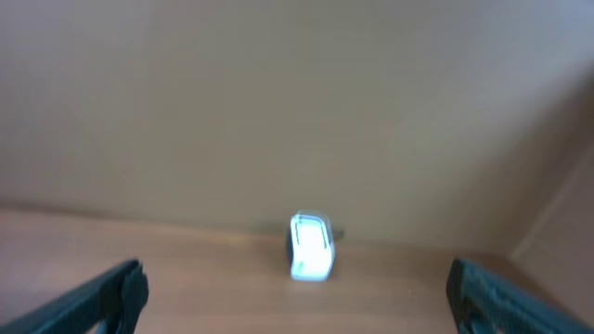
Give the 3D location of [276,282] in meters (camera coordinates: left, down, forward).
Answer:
(0.046, 0.242, 0.635)

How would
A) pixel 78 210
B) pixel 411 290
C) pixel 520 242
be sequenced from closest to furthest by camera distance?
pixel 78 210 → pixel 411 290 → pixel 520 242

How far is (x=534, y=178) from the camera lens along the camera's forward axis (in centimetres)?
85.6

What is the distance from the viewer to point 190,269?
0.606 metres

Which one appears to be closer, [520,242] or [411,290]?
[411,290]

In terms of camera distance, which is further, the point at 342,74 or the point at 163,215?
the point at 163,215

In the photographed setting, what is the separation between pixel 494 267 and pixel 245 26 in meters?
0.980

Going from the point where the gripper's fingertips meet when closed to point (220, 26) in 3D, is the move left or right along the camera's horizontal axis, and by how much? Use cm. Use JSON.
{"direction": "left", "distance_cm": 13.8}

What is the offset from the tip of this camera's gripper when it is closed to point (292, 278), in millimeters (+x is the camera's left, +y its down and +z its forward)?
(10, 208, 562)

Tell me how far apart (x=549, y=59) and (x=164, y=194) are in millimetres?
938

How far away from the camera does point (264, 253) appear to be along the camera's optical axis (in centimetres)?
70.8

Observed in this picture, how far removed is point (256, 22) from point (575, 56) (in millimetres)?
743

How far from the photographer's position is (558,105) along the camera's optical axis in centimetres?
75.5

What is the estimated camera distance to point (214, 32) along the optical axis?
543mm

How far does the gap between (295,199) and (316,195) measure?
5.4 cm

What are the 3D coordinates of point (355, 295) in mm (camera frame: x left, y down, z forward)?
(-127, 282, 664)

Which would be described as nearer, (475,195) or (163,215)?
(163,215)

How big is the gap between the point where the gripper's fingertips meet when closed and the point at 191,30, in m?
0.554

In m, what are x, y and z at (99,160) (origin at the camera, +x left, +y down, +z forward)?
(0.407, -0.017, 0.614)

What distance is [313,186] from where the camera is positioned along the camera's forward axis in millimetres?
735

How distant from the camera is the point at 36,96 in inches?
21.27

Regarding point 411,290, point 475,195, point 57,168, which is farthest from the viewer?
point 475,195

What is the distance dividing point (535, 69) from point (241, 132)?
693 mm

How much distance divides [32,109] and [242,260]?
1.628ft

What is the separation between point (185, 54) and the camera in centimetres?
55.2

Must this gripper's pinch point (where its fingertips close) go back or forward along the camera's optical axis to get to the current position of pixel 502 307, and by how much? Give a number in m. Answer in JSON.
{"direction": "back", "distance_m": 0.026}

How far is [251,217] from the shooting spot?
0.745 metres
